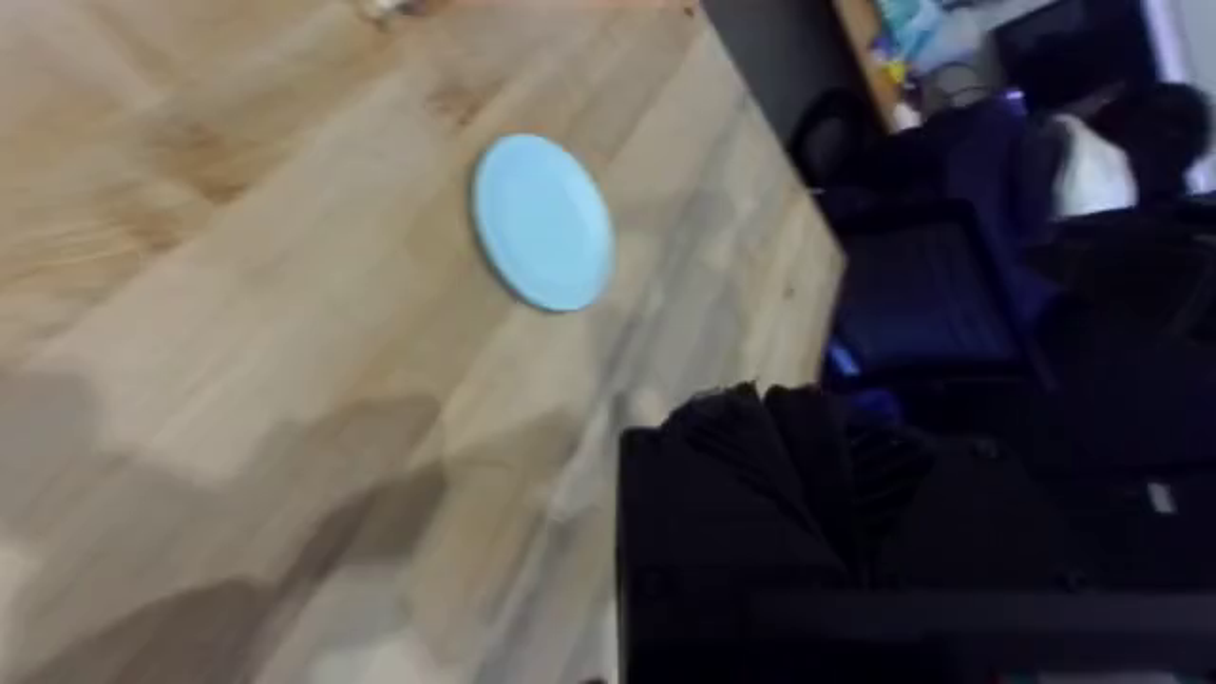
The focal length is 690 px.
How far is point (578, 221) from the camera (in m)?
0.458
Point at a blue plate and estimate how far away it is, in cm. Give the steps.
Pixel: (542, 217)
Edges: (501, 139), (585, 307)
Size in the image = sqrt((585 - 501)**2 + (307 - 139)**2) = 188 px
True size ~ 11.5 cm
Depth = focal length * true size / size in the image = 690 * 11.5 / 188 = 42.2 cm
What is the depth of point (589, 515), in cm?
41.8
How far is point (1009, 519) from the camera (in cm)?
14.1
